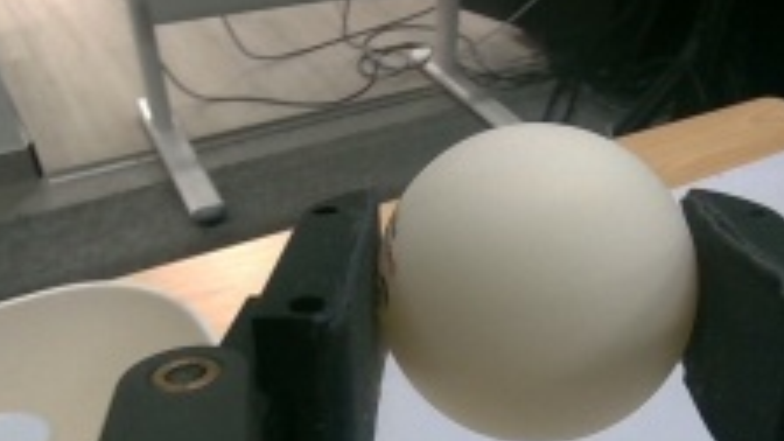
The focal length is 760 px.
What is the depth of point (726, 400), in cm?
10.0
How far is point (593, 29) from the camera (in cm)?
196.0
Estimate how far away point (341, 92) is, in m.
2.077
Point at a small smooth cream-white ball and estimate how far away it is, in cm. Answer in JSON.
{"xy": [537, 264], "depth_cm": 10.0}
